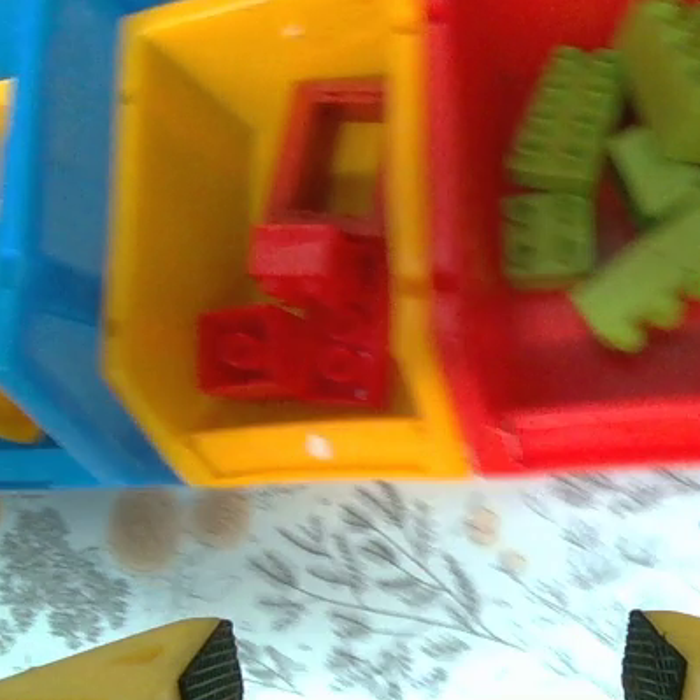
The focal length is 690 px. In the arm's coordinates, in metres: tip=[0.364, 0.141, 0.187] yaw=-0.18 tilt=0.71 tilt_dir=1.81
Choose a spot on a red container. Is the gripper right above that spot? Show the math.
Red container: at (664, 435)
Going straight down, the gripper lands at: (582, 567)
Gap right in the picture: about 0.033 m
Gap up in the picture: about 0.043 m
Picture right, in the arm's axes = (cos(yaw), sin(yaw)) = (cos(-0.18), sin(-0.18)) = (0.984, -0.179)
Picture up, in the arm's axes = (-sin(yaw), cos(yaw)) = (0.179, 0.984)
Move = gap right * picture right + gap up * picture up = 0.033 * (0.984, -0.179) + 0.043 * (0.179, 0.984) = (0.040, 0.036) m
Target = tip + move = (0.364, 0.141) + (0.040, 0.036) = (0.404, 0.177) m
Distance to move = sqrt(0.040^2 + 0.036^2) = 0.054 m
Lined up (within 0.02 m)? 0.054 >= 0.02, so no
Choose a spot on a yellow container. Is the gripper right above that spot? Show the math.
Yellow container: at (164, 211)
Going straight down, the gripper lands at: (582, 567)
Gap right in the picture: about -0.142 m
Gap up in the picture: about 0.136 m
Picture right, in the arm's axes = (cos(yaw), sin(yaw)) = (cos(-0.18), sin(-0.18)) = (0.984, -0.179)
Picture up, in the arm's axes = (-sin(yaw), cos(yaw)) = (0.179, 0.984)
Move = gap right * picture right + gap up * picture up = -0.142 * (0.984, -0.179) + 0.136 * (0.179, 0.984) = (-0.115, 0.159) m
Target = tip + move = (0.364, 0.141) + (-0.115, 0.159) = (0.249, 0.300) m
Distance to move = sqrt((-0.115)^2 + 0.159^2) = 0.196 m
Lined up (within 0.02 m)? 0.196 >= 0.02, so no
